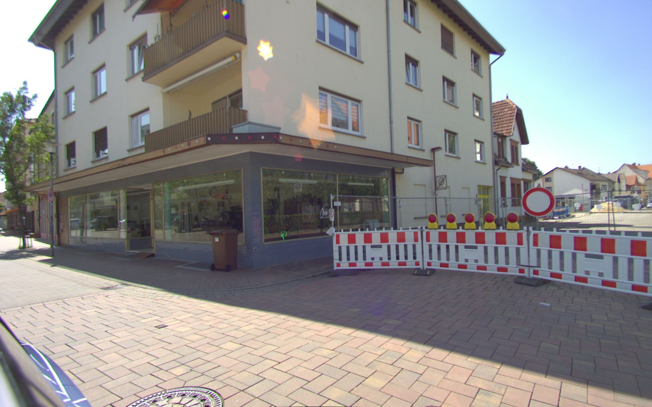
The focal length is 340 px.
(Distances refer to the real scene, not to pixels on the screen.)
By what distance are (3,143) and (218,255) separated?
18.0m

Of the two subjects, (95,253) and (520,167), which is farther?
(520,167)

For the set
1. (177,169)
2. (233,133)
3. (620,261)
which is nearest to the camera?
(233,133)

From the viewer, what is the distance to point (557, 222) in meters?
28.4

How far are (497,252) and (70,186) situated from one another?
19186 millimetres

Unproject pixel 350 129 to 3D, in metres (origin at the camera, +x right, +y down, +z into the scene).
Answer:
(1.09, -2.62, 12.53)

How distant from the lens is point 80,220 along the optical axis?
1867 centimetres

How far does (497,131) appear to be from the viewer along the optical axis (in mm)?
25991

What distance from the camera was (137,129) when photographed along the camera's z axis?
13.5m

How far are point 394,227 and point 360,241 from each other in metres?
6.17

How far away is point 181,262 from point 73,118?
1272 cm

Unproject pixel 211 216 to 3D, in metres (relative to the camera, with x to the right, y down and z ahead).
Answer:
(-5.42, 0.66, 16.76)

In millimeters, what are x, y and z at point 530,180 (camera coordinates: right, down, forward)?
(18512, -1873, 29973)

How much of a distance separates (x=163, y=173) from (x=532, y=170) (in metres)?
29.5

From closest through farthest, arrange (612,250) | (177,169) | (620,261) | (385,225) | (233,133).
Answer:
1. (612,250)
2. (233,133)
3. (620,261)
4. (177,169)
5. (385,225)

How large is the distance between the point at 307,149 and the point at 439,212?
409 inches

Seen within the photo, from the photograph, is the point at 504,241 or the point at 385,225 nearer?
the point at 504,241

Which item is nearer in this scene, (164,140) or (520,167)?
(164,140)

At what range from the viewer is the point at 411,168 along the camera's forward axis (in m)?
15.4

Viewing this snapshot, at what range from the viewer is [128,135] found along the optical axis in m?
13.8

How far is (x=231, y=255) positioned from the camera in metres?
8.86

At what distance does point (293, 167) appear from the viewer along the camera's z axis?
1030 centimetres

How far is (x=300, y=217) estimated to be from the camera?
15281mm
